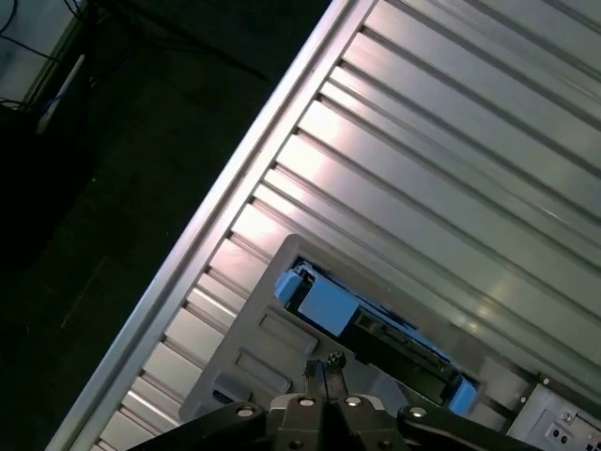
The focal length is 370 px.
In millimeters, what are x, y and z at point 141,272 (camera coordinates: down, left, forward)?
(131, 488, 1148)

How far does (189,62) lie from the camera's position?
116.7cm

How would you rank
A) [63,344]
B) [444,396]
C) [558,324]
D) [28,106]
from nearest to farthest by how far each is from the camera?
1. [444,396]
2. [558,324]
3. [28,106]
4. [63,344]

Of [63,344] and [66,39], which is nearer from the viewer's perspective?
[66,39]

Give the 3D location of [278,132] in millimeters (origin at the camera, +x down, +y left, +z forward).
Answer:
(-96, 20, 362)

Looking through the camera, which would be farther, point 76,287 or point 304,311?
point 76,287

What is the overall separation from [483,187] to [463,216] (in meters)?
0.034

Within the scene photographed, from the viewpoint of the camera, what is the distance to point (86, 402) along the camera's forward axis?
0.356m

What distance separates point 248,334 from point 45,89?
1129mm

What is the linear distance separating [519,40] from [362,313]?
32.7cm

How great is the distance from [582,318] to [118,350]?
443 mm

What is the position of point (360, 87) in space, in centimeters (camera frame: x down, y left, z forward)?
(-13.9, -5.9, 36.1)

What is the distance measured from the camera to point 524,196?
0.351m

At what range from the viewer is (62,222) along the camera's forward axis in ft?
3.817

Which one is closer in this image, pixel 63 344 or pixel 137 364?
pixel 137 364

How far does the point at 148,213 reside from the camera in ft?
3.780

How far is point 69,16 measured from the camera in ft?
3.508

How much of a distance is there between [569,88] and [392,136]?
175 mm

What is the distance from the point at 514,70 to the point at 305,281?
0.310m

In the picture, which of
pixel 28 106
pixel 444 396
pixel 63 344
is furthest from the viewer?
pixel 63 344

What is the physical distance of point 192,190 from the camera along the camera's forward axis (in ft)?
3.773

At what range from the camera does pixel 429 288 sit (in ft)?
1.158

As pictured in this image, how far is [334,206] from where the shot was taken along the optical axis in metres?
0.358
